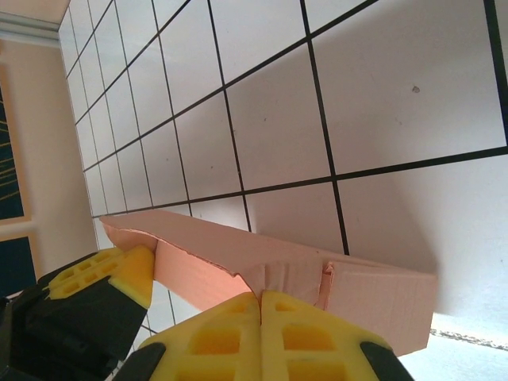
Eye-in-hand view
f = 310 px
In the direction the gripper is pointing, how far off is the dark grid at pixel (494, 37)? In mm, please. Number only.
96
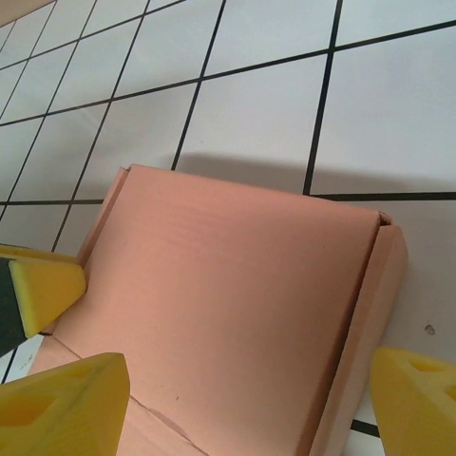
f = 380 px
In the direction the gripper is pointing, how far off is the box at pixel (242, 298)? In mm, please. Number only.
52
